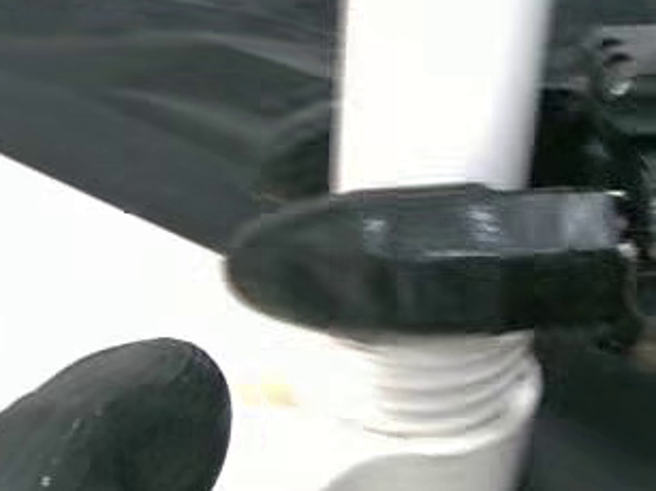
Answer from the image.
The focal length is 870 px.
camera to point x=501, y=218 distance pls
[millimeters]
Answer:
It's 130 millimeters away.
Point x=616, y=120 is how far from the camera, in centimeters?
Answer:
I'd say 14.2 centimeters.
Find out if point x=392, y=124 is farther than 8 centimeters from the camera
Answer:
yes
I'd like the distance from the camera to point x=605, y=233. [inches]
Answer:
Around 5.1 inches.
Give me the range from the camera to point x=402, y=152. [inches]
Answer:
The depth is 5.5 inches.
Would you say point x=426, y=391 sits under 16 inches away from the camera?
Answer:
yes
